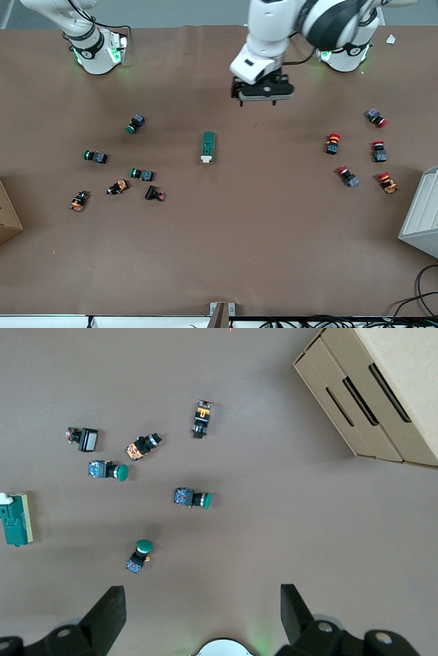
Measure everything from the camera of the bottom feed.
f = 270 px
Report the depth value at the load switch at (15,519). Around 60.5 cm
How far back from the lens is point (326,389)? Around 48.3 cm
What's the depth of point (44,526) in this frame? Around 64.6 cm
